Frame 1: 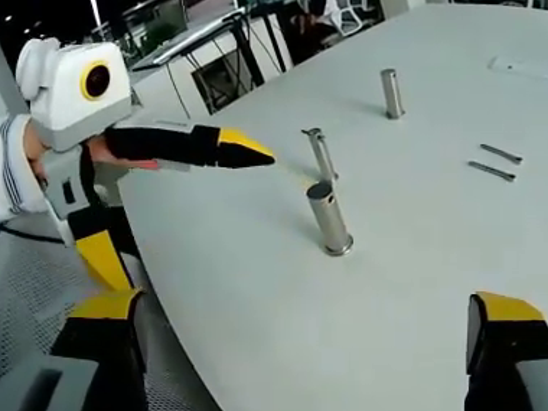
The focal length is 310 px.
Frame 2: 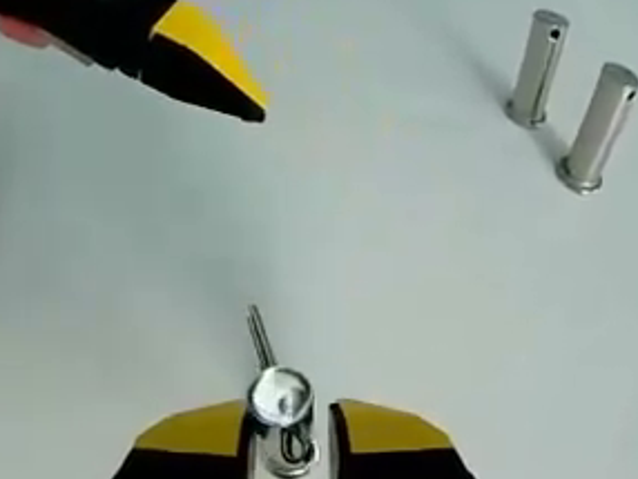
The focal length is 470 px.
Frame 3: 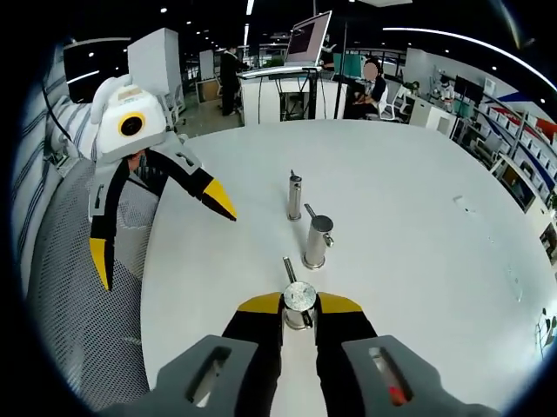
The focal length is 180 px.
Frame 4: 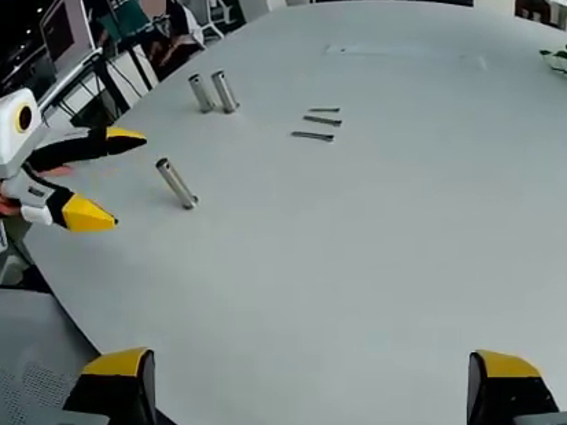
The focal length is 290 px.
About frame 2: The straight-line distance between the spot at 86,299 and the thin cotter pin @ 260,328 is 7 centimetres.
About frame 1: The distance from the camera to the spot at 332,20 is 210 centimetres.
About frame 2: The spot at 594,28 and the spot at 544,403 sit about 35 centimetres from each other.
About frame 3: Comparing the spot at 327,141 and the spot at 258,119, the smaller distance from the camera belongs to the spot at 327,141.
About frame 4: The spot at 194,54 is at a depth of 217 centimetres.
